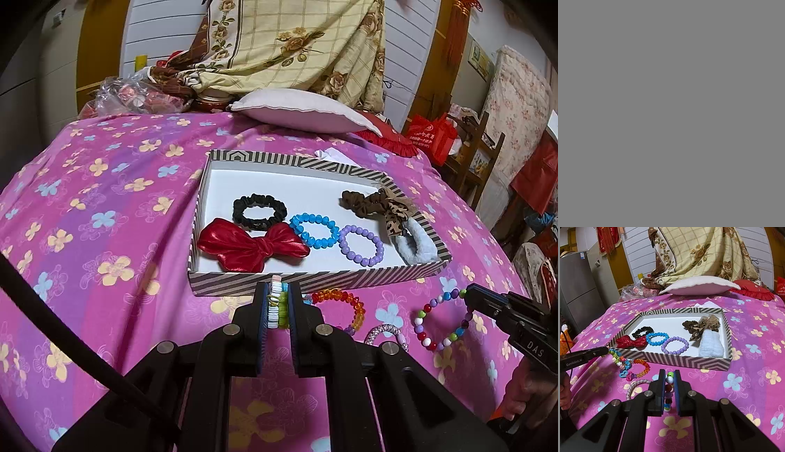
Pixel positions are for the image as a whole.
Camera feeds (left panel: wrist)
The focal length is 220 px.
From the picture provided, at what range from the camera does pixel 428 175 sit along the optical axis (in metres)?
0.62

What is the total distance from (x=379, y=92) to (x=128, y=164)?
116.2 centimetres

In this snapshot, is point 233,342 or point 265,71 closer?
point 233,342

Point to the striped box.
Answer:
(314, 278)

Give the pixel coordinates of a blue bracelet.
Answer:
[315, 230]

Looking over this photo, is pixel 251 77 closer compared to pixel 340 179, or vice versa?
pixel 340 179

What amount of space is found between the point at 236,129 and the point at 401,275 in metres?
0.48

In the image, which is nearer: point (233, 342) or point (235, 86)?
point (233, 342)

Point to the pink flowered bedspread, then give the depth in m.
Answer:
(104,208), 0.223 m

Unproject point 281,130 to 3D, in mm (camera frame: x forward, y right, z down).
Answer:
(551, 6, -291)

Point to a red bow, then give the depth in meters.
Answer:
[251,248], 0.200 meters

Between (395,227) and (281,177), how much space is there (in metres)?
0.20

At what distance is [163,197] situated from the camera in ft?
0.86

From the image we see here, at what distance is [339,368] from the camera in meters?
0.06

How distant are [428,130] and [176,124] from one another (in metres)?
1.40

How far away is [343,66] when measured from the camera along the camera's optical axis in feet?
2.48

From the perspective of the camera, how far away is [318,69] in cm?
68.7

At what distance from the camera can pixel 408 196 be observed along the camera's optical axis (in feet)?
1.43

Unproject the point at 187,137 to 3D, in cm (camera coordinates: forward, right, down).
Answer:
(39.5, -19.5, -20.4)

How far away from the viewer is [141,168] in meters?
0.30

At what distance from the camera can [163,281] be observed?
17.9 cm

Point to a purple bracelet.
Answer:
(361, 245)

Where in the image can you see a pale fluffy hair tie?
(417, 243)
